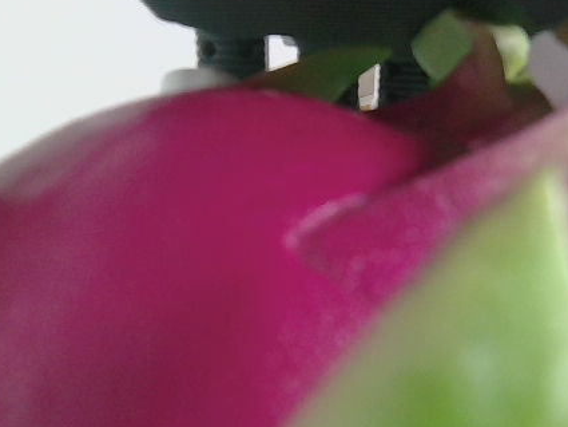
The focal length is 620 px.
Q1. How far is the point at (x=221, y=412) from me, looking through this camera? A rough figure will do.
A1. From the viewpoint of this photo, the point at (x=221, y=412) is 7 centimetres away.

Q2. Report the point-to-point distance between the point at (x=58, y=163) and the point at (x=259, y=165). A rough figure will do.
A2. Straight-line distance, the point at (x=58, y=163) to the point at (x=259, y=165): 3 centimetres.

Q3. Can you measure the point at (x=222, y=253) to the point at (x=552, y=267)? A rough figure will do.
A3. Going straight from the point at (x=222, y=253) to the point at (x=552, y=267) covers 4 centimetres.

